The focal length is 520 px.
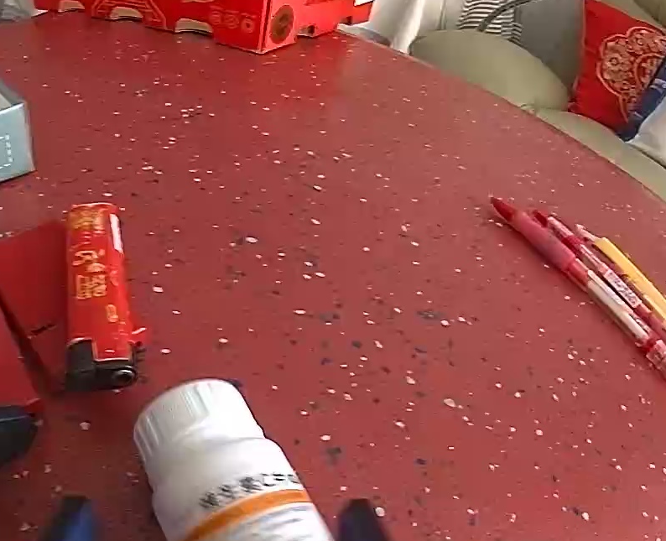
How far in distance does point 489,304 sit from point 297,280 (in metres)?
0.083

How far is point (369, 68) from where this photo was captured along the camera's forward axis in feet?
1.399

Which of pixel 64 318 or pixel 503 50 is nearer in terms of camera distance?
pixel 64 318

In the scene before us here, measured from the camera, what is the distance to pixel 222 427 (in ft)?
0.360

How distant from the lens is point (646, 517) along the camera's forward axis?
152mm

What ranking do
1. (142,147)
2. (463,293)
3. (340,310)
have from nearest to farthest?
(340,310) < (463,293) < (142,147)

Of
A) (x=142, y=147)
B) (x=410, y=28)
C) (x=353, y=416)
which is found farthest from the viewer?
(x=410, y=28)

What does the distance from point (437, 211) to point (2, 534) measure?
0.758ft

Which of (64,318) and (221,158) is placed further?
(221,158)

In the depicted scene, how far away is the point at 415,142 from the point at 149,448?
0.264 meters

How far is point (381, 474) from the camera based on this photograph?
140 millimetres

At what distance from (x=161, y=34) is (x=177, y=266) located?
1.046 ft

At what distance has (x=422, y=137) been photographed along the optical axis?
33.0cm

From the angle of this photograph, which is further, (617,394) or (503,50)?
(503,50)

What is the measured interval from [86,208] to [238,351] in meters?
0.074

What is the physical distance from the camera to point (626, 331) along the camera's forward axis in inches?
9.05

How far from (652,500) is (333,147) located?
0.759 feet

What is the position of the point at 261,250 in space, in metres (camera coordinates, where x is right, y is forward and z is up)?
(-0.028, 0.201, 0.008)

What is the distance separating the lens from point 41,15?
0.433 metres

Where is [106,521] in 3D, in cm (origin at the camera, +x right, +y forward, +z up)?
(-5.5, 10.8, -6.1)

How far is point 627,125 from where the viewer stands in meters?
0.918

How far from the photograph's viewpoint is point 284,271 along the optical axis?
0.195 m

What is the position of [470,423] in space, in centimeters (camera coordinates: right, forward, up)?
(4.7, 16.3, -4.8)
